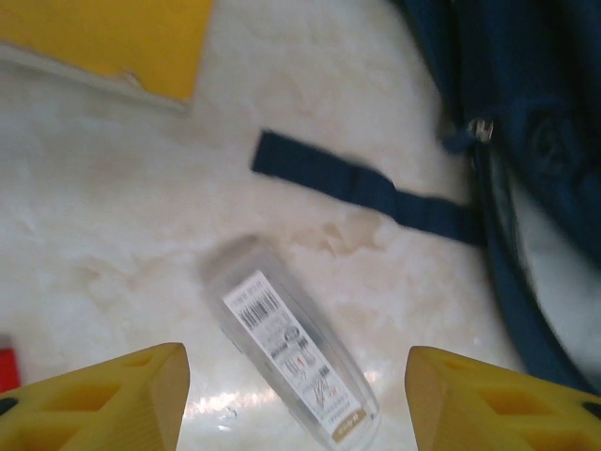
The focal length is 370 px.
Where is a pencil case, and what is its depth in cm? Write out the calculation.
Position in the image: (292, 343)
Opposite edges: (266, 379), (332, 328)
Apparent size = sqrt((332 - 266)**2 + (379 - 328)**2) = 83 px
Actual size ~ 4.7 cm
Depth = focal length * actual size / apparent size = 370 * 4.7 / 83 = 21.0 cm
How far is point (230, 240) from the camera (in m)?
0.203
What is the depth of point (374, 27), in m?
0.227
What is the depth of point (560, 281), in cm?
22.8
